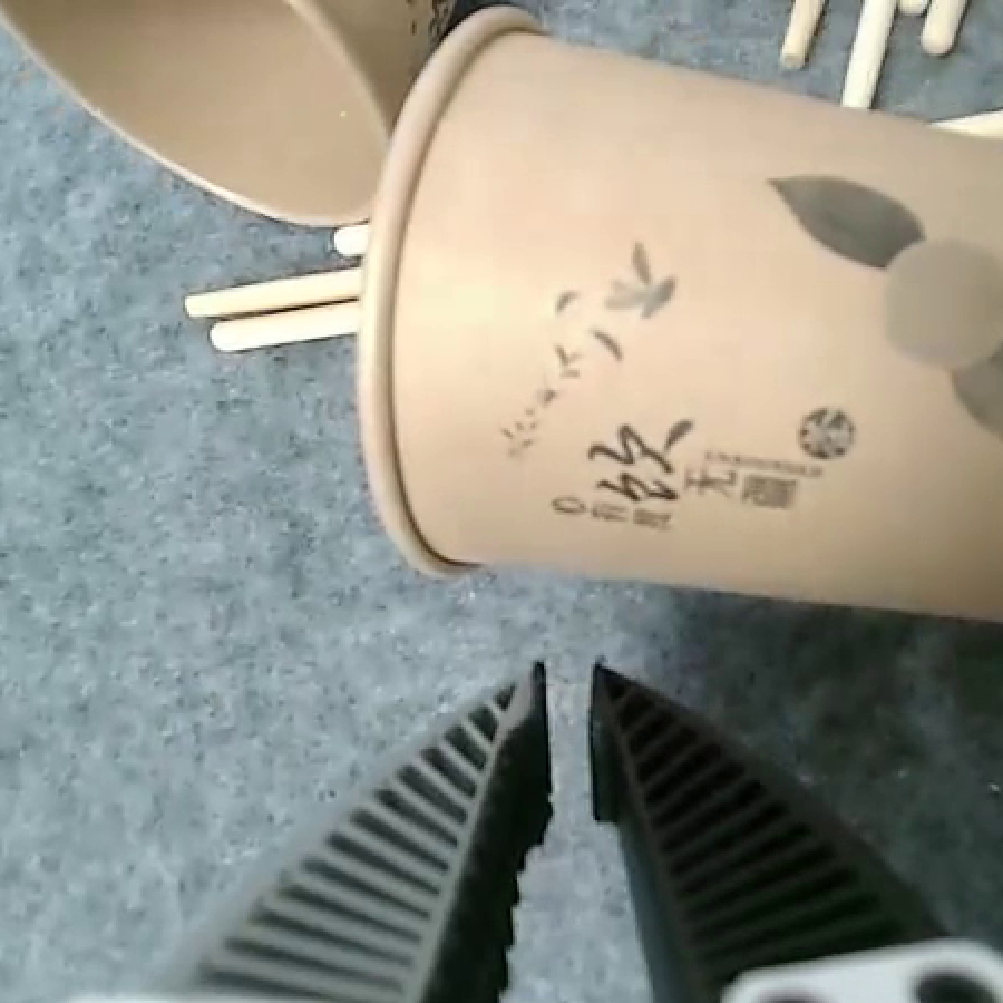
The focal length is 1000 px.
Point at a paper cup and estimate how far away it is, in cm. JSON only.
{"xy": [816, 335], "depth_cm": 9.1}
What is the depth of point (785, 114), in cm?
9.8
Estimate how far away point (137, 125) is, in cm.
17.4
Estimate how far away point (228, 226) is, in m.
0.192
